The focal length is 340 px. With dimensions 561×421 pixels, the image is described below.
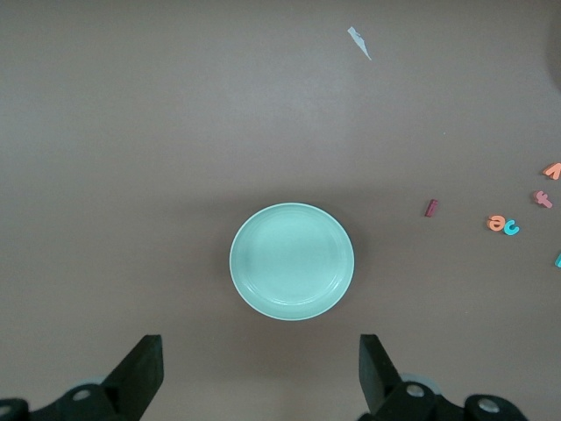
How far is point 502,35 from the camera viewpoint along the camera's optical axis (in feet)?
1.59

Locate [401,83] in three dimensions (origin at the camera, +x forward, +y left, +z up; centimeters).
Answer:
(50.3, -17.5, 19.4)

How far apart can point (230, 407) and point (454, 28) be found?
0.73m

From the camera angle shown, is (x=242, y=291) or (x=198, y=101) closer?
(x=198, y=101)

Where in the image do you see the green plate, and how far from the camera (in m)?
(291, 260), 0.558 m

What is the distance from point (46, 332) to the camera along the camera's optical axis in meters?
0.60

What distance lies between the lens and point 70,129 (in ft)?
1.72

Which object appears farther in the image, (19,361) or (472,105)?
(19,361)

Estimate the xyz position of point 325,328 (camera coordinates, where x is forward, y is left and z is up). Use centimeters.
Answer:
(58.8, -7.4, -19.8)

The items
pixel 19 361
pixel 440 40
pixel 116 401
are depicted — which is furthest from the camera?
pixel 19 361

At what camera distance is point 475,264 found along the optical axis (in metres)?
0.56

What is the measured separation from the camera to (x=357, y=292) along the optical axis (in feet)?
1.88

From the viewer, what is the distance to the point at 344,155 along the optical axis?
52.6 cm

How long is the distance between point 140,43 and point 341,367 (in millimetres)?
620

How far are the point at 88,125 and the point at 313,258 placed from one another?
41.1 centimetres

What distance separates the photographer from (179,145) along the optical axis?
0.53m

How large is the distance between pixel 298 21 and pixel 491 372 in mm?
669

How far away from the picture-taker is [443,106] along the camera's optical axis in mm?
508
